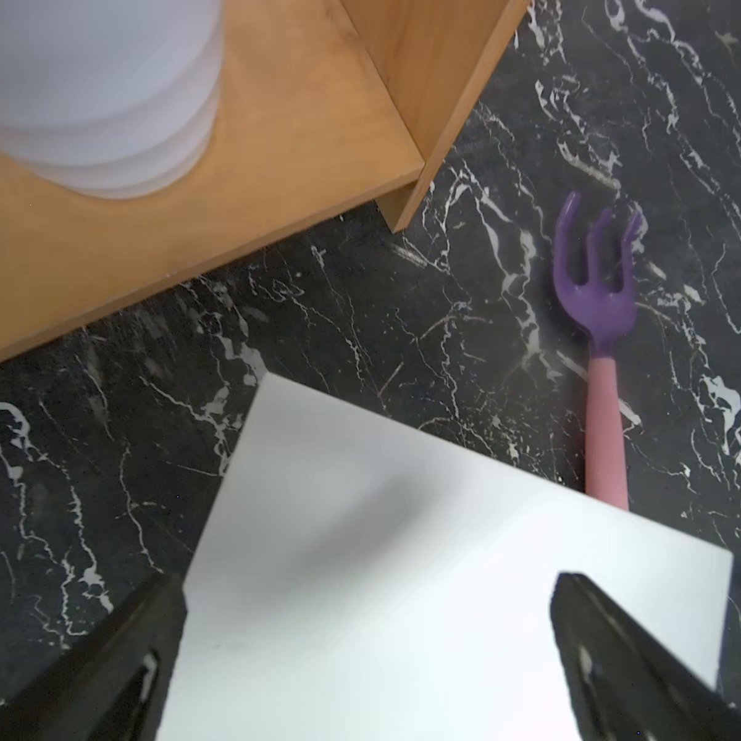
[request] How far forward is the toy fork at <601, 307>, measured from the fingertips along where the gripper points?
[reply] 9.2 inches in the pointing direction.
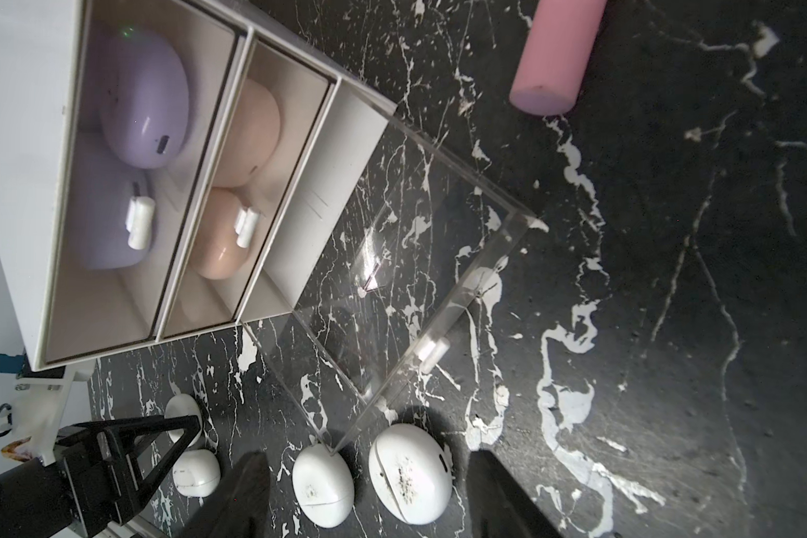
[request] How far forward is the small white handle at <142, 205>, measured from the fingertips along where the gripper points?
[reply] 2.8 inches in the pointing direction.
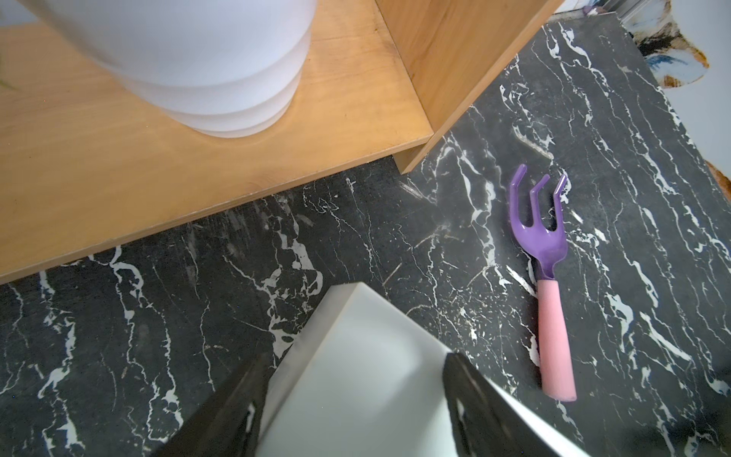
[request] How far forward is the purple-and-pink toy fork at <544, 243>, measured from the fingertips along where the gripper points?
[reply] 6.5 inches in the pointing direction.
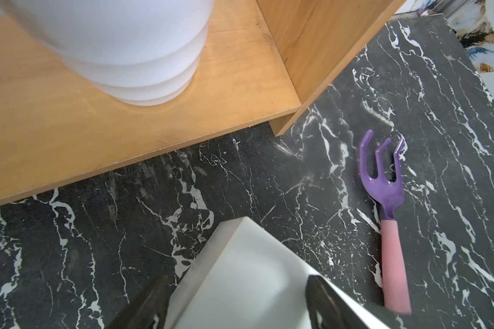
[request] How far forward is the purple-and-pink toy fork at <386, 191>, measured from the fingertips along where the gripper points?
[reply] 6.6 inches in the pointing direction.
